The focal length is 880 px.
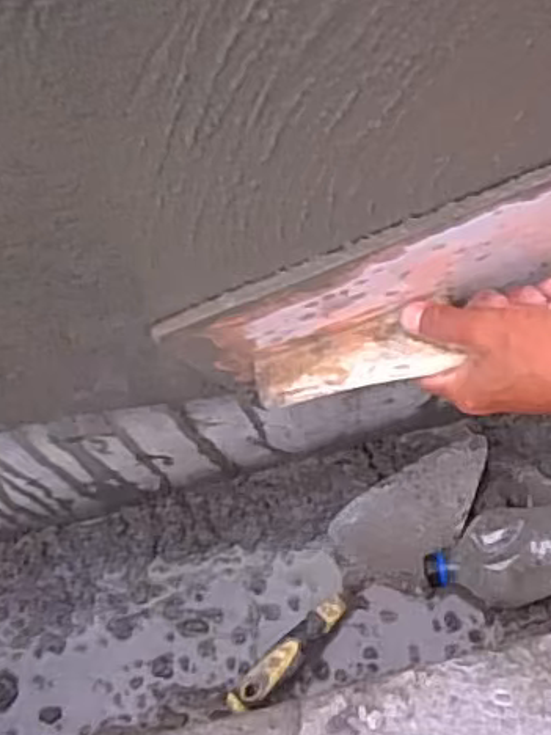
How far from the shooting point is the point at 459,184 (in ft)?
1.512

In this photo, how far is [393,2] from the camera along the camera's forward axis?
0.345 metres

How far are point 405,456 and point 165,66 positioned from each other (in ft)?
1.734

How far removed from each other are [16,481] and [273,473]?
228mm

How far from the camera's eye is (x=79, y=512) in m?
0.809

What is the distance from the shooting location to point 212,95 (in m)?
0.370

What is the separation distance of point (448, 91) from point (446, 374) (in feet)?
0.604

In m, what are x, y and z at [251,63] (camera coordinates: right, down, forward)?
(-0.008, -0.118, 0.359)

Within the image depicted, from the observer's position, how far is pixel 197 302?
512 mm

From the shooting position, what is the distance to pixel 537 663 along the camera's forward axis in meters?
0.461

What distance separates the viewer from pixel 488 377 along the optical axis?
0.490 m

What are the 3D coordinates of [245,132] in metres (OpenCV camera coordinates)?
(-0.012, -0.100, 0.392)

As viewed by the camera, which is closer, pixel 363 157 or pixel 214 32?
pixel 214 32

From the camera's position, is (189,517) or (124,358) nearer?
(124,358)

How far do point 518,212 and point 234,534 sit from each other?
0.449 meters

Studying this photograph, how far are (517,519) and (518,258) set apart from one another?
0.950 ft

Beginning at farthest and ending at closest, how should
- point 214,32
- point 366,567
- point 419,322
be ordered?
1. point 366,567
2. point 419,322
3. point 214,32

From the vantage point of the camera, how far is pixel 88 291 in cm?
48.5

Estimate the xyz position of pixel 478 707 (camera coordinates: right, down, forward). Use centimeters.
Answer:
(11.1, 18.7, 45.9)

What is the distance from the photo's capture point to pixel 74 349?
53.8 centimetres

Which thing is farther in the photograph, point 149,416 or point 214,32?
point 149,416

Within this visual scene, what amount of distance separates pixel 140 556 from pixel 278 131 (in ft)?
1.730

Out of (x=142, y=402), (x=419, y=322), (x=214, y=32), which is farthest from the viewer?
(x=142, y=402)
